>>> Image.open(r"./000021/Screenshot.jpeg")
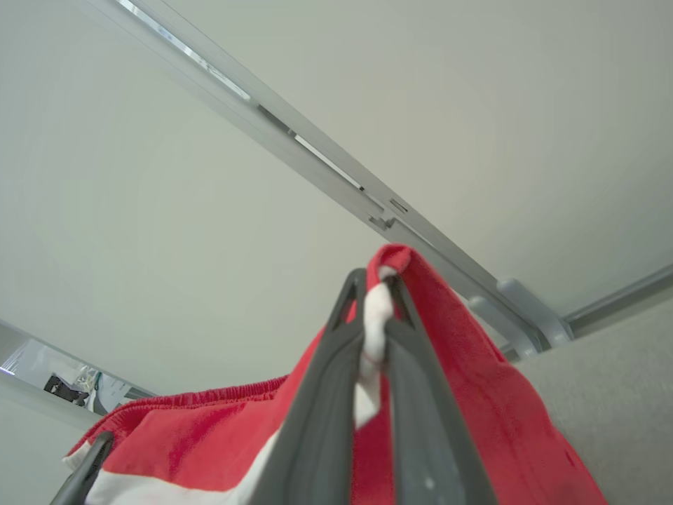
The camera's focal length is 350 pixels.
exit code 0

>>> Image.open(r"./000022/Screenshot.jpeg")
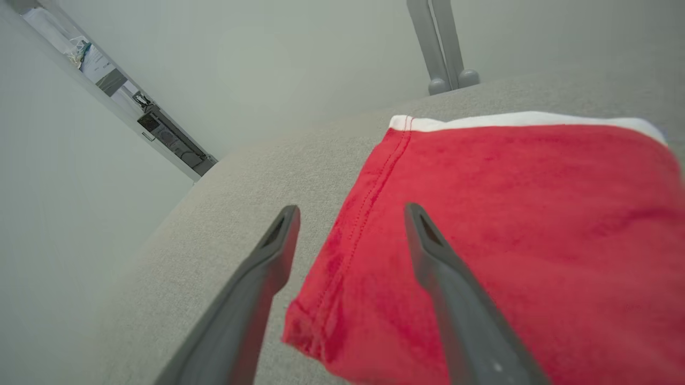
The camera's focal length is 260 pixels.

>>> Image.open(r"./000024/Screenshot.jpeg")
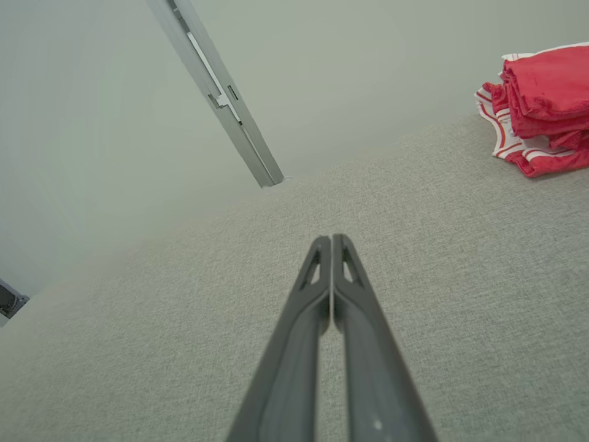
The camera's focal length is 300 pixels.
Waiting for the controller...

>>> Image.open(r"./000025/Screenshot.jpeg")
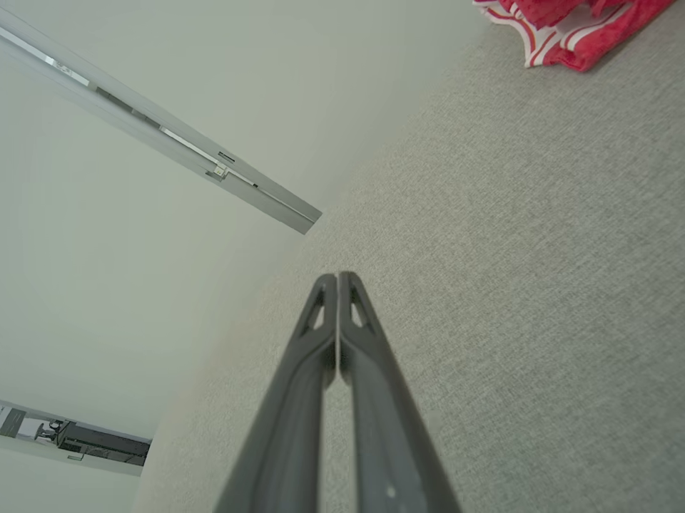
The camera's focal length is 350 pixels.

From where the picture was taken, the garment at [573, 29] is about 219 millimeters away.
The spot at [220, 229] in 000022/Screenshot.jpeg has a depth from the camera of 334 millimeters.
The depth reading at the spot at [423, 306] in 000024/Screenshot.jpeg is 202 millimeters.
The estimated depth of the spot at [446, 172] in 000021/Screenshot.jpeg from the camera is 508 millimeters.
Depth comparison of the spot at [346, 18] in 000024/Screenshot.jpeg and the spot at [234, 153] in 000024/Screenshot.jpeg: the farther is the spot at [234, 153] in 000024/Screenshot.jpeg.
